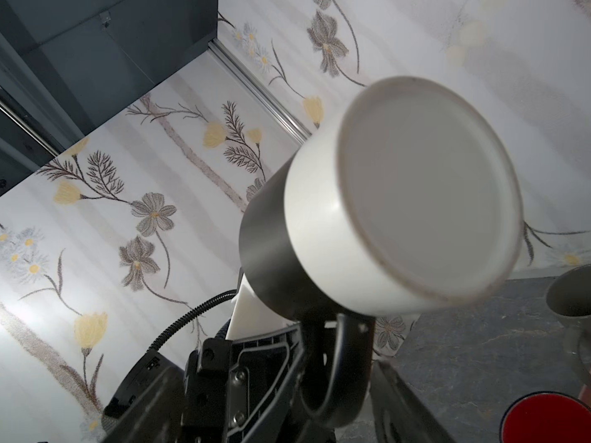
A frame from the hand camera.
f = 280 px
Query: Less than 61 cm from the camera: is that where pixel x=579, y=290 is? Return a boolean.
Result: True
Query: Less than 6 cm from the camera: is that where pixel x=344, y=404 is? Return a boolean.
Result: False
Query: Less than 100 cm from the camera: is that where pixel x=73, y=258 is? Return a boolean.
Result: True
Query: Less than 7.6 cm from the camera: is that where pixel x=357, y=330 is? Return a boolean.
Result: False
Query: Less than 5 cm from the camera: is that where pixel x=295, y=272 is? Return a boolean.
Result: False
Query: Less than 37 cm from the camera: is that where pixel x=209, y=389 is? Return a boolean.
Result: True
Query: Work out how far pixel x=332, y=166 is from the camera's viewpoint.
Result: About 7.4 cm.
